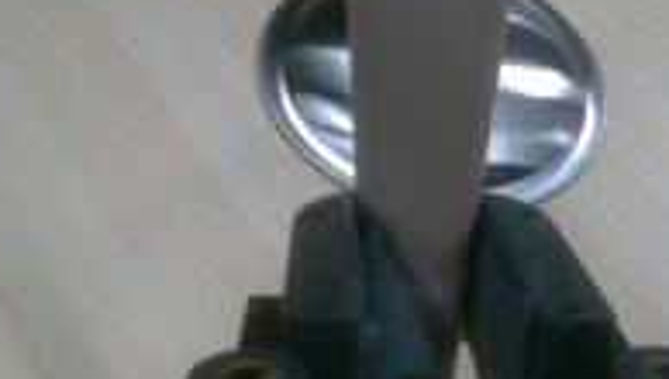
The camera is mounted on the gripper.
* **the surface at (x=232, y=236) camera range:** 26.6 centimetres
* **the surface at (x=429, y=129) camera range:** 8.3 centimetres
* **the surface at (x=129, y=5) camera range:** 32.5 centimetres
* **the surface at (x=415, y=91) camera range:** 8.0 centimetres
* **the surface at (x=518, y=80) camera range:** 31.3 centimetres
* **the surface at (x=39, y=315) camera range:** 24.3 centimetres
